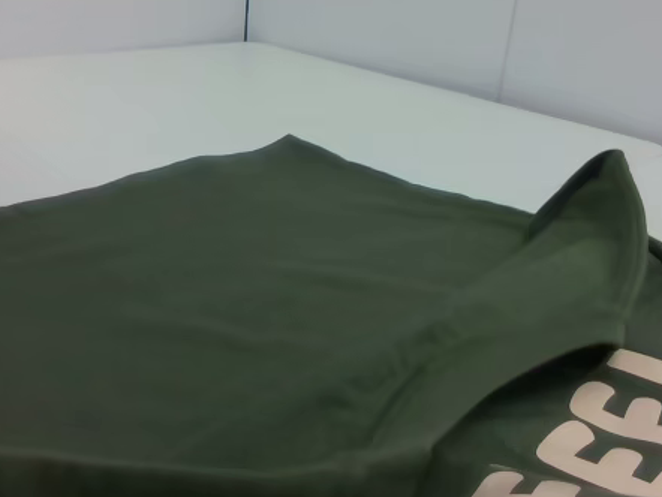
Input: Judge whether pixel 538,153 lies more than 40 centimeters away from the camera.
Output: Yes
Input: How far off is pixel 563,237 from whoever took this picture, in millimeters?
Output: Maybe 552 millimeters.
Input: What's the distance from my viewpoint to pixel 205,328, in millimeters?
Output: The camera is 436 millimeters from pixel 205,328.
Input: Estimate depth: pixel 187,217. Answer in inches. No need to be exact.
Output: The depth is 23 inches.
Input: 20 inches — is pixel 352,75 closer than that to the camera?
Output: No
